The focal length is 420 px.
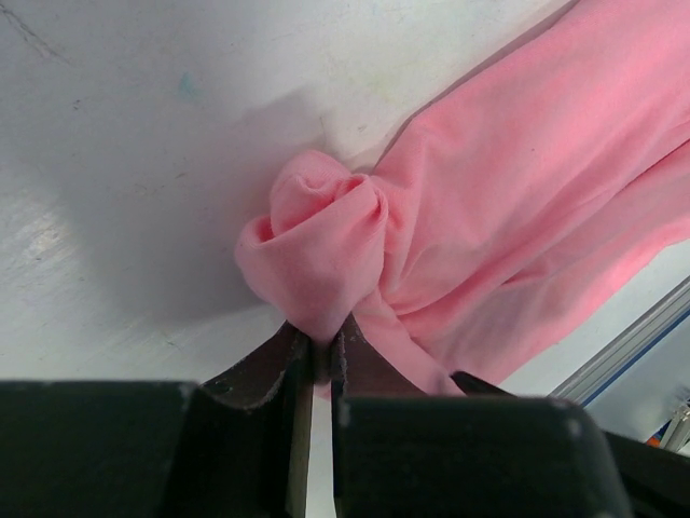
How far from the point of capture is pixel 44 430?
0.032 m

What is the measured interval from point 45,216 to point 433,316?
16.0cm

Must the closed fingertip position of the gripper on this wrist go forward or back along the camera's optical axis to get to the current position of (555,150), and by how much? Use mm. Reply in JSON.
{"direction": "forward", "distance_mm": 32}

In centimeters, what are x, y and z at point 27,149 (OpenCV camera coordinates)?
(-7.0, -2.5, 9.3)

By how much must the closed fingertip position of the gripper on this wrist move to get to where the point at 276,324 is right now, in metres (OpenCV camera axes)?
(-0.019, 0.006, 0.011)

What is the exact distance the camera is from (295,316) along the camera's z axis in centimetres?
12.6

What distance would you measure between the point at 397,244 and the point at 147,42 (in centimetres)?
9.8

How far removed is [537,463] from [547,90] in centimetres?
16.6

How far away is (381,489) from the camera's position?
30 millimetres

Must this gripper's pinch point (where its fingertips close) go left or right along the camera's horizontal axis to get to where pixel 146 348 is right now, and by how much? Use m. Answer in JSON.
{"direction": "left", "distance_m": 0.058}

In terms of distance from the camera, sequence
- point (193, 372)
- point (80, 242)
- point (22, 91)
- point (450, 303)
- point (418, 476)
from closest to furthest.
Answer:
point (418, 476)
point (22, 91)
point (80, 242)
point (193, 372)
point (450, 303)

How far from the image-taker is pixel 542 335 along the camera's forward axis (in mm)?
275

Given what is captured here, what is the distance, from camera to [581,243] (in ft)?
0.751

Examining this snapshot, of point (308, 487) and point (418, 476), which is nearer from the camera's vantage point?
point (418, 476)

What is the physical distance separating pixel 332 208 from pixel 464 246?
81mm

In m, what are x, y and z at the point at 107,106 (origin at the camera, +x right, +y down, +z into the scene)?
(-0.054, -0.036, 0.096)

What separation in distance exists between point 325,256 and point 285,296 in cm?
1.7

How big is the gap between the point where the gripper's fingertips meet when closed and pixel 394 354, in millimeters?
58

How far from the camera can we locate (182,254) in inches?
4.93

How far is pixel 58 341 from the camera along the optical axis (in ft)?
0.396

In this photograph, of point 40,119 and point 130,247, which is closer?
point 40,119

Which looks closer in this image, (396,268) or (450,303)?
(396,268)

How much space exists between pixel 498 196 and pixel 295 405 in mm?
132

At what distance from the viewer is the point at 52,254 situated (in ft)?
0.351

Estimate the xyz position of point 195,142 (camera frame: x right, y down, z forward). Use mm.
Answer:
(-39, -31, 110)

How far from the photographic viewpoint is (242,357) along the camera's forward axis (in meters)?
0.161

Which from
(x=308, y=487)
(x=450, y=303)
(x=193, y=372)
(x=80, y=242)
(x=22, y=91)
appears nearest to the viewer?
(x=22, y=91)
